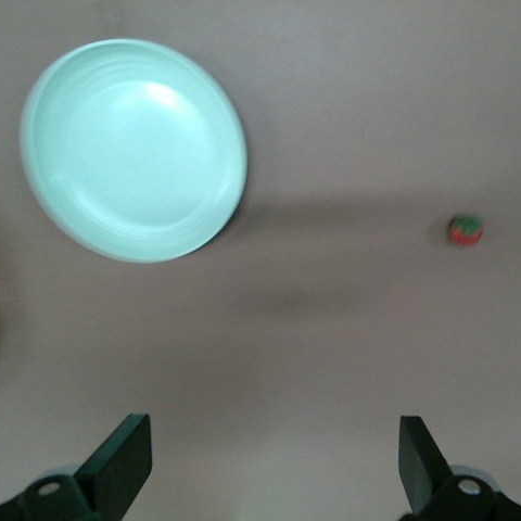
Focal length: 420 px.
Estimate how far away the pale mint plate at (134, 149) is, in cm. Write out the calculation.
Physical span: about 19.9 cm
Opposite edges: (133, 40), (133, 261)
Span in the image = 261 - 40 = 221 px
Distance from the camera = focal length * physical span / span in the image = 420 * 19.9 / 221 = 37.8 cm
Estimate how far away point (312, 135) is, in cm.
40.8
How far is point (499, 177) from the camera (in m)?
0.428
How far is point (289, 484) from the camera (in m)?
0.547
